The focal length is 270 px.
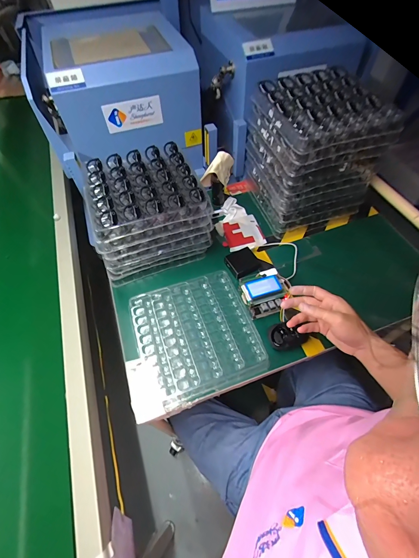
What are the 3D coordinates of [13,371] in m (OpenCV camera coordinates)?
(-0.842, 0.399, 1.178)

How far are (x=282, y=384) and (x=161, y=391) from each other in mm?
629

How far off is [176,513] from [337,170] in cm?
126.3

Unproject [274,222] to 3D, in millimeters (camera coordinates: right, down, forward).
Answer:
(183, -160, 776)

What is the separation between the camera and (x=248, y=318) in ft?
2.074

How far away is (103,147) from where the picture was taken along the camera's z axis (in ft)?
2.616

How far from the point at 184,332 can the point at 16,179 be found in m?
1.478

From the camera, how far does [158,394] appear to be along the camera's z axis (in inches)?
21.67

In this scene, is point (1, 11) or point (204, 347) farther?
point (1, 11)

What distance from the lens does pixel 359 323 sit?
1.496ft

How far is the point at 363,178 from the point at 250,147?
0.313 metres

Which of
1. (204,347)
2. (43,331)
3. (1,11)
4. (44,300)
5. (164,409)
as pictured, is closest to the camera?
(164,409)

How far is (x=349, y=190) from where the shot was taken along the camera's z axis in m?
0.724

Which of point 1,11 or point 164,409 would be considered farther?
point 1,11

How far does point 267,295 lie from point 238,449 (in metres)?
0.369

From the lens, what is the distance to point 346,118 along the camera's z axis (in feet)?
1.904

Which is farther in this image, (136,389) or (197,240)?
(197,240)

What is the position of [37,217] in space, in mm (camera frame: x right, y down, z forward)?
(-1008, -362, 1607)

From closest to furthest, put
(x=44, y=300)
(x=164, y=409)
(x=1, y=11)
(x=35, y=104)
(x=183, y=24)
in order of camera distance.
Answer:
(x=164, y=409) < (x=35, y=104) < (x=183, y=24) < (x=44, y=300) < (x=1, y=11)

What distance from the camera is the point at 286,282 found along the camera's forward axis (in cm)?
66.8

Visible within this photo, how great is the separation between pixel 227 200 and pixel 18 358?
115.6 cm

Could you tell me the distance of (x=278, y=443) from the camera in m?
0.496

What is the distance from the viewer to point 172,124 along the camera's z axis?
2.722 feet
